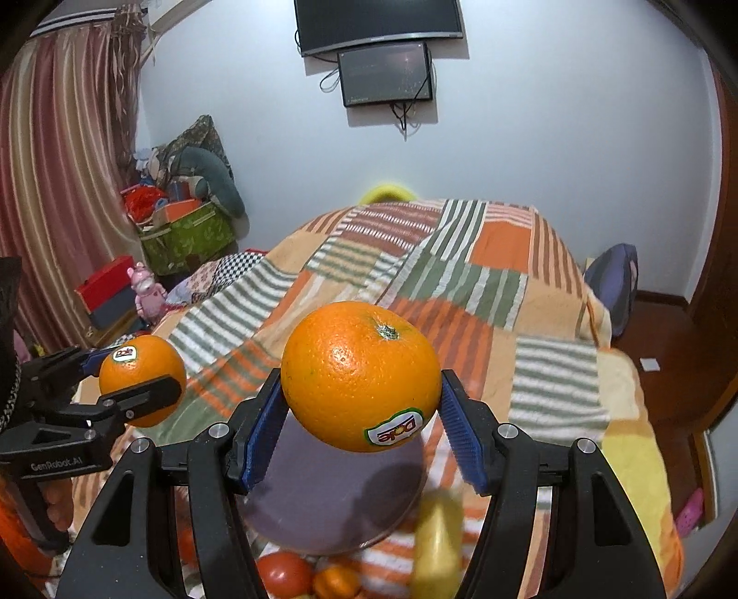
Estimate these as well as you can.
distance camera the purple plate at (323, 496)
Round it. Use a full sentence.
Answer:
The distance between the lens and the purple plate at (323, 496) is 21 cm.
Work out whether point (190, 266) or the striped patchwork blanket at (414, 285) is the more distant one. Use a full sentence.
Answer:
Between point (190, 266) and the striped patchwork blanket at (414, 285), the greater distance from the camera belongs to point (190, 266).
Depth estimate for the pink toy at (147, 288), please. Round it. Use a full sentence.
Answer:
Along the camera's viewing axis, the pink toy at (147, 288) is 80 cm out.
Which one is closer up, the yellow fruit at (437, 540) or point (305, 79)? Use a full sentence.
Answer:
For the yellow fruit at (437, 540) versus point (305, 79), closer to the camera is the yellow fruit at (437, 540).
